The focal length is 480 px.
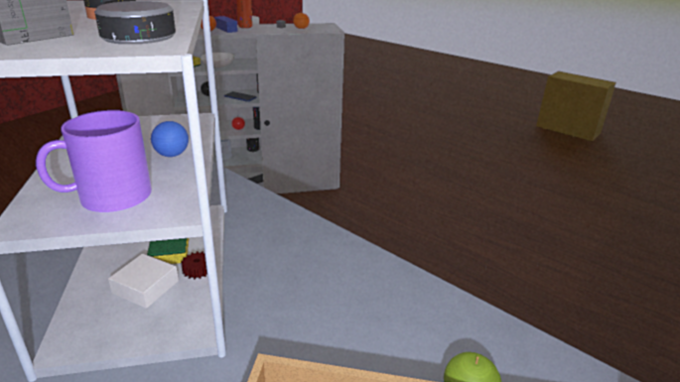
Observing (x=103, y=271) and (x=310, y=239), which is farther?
(x=310, y=239)

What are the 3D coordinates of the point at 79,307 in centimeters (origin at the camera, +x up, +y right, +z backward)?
(-18.2, -41.0, -75.2)

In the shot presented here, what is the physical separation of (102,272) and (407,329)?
20.67 inches

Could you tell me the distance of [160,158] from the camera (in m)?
0.745

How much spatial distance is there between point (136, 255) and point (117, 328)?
0.179 m

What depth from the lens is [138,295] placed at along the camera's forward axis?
747 millimetres

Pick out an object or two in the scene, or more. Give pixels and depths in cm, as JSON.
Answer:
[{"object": "can", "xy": [135, 22], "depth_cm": 50.8}, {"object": "box", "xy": [143, 280], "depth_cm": 76.3}, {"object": "gear", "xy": [195, 265], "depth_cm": 81.9}, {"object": "mug", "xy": [102, 161], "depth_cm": 57.3}]

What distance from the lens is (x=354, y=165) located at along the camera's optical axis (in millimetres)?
2745

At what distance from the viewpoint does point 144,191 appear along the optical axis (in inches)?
24.87

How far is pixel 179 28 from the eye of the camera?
1.976ft

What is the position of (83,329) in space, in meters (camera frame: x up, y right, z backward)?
(-0.206, -0.381, -0.712)

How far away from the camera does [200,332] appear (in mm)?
716

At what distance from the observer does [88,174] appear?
58.0cm

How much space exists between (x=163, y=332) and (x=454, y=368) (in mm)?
417

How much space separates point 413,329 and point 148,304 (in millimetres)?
418

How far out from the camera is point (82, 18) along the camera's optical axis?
2.116 ft

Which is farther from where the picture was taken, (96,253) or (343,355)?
(96,253)
